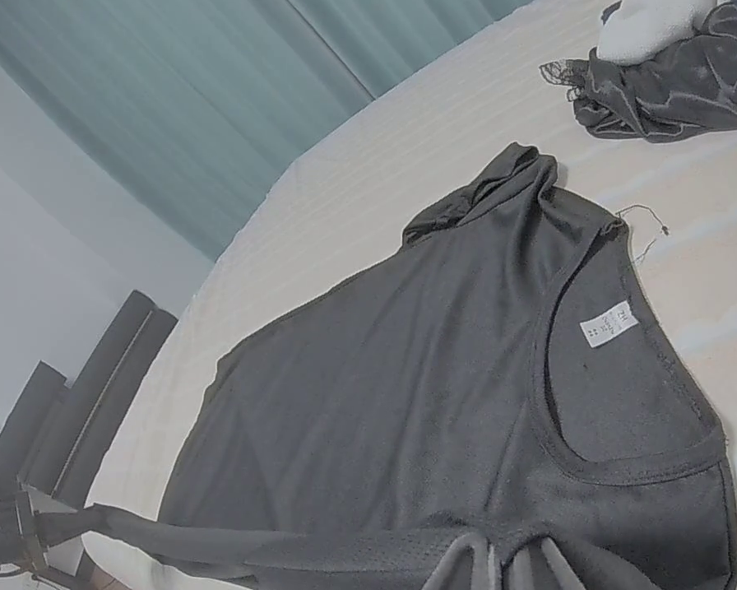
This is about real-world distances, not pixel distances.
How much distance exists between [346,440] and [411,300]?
0.456 ft

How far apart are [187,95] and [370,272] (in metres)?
1.997

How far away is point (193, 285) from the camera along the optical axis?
108.36 inches

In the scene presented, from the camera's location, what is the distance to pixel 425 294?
0.385m

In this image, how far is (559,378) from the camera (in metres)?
0.229

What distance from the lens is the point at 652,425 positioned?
0.549 feet

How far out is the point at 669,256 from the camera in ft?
0.729

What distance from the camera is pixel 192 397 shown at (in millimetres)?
724

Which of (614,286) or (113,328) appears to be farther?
(113,328)

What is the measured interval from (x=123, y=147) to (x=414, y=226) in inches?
97.74

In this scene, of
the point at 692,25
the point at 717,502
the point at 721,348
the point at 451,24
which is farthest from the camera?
the point at 451,24

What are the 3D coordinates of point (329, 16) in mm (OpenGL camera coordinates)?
(-205, 1089, -1557)

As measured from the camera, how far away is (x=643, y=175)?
282 mm

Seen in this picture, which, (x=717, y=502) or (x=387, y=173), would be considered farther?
(x=387, y=173)

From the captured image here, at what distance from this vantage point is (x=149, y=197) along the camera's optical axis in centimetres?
257.8

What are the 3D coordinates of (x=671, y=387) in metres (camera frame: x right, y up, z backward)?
(0.146, -0.046, -0.171)

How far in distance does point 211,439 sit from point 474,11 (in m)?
1.580

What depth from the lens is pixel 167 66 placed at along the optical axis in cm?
190.4

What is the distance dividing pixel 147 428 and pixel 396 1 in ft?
5.142

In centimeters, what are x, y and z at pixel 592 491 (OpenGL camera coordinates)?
(10.2, -9.5, -17.1)

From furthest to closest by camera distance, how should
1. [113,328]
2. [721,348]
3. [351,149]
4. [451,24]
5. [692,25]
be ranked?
[113,328], [451,24], [351,149], [692,25], [721,348]

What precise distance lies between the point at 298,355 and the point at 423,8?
4.885 feet
